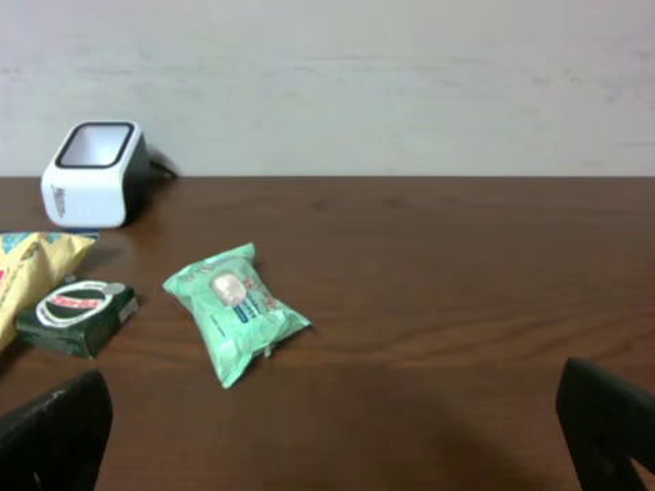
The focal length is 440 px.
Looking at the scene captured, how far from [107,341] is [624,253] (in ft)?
1.61

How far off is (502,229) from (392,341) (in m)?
0.23

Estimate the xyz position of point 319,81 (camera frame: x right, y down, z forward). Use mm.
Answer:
(-9, -204, 547)

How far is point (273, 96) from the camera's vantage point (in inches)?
21.83

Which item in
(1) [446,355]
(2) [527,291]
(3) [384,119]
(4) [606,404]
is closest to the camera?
(4) [606,404]

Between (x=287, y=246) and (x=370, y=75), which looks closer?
(x=287, y=246)

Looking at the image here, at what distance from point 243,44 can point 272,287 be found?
12.16 inches

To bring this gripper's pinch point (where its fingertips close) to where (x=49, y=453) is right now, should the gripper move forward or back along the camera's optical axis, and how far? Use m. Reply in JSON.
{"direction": "back", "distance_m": 0.022}

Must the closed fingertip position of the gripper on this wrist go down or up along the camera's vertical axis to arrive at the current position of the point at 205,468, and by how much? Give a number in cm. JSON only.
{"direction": "down", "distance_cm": 9.2}

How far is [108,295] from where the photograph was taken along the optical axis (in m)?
0.34

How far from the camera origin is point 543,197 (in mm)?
563

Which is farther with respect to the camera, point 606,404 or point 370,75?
point 370,75

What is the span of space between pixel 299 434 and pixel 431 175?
17.20 inches

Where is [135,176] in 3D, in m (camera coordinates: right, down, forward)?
(-0.221, -0.080, 0.507)

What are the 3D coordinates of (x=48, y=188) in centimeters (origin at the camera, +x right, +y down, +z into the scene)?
(-29.1, -5.9, 45.6)

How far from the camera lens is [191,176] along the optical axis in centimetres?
60.8

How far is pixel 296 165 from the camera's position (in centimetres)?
60.3

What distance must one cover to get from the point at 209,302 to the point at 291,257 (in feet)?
0.41

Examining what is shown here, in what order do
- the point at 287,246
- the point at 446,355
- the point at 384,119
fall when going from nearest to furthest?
the point at 446,355
the point at 287,246
the point at 384,119

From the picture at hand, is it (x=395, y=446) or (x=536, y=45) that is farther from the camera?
(x=536, y=45)

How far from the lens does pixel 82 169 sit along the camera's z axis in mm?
462

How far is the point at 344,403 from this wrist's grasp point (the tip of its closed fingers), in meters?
0.21

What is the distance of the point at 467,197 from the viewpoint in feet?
1.84

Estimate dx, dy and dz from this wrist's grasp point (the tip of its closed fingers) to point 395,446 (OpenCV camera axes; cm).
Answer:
(4.1, 8.5, 16.8)

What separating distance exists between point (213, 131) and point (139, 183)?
12.0 cm

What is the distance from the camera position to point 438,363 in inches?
12.59

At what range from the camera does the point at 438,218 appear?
0.51 m
